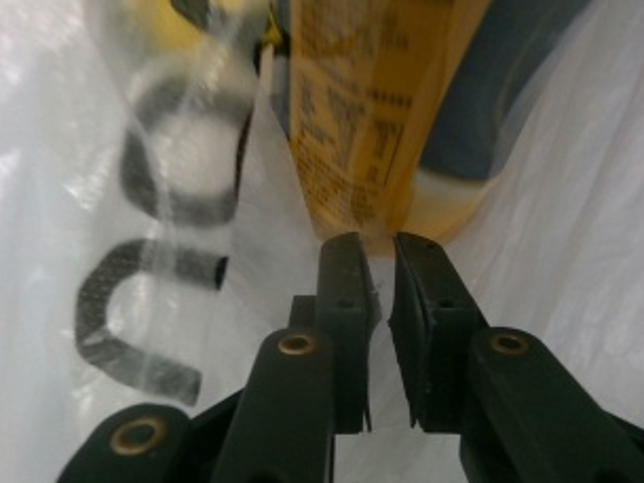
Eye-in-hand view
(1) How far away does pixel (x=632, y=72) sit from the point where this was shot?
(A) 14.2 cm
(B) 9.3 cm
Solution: A
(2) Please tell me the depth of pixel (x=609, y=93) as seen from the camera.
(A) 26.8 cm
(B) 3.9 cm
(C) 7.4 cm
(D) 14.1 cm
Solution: D
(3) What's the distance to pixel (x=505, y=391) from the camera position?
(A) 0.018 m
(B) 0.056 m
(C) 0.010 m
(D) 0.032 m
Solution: B
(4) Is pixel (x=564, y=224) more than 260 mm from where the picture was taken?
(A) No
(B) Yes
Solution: A
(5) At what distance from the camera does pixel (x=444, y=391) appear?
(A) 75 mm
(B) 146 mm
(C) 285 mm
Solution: A
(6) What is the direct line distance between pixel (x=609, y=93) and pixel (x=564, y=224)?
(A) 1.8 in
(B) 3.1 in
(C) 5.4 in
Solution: A
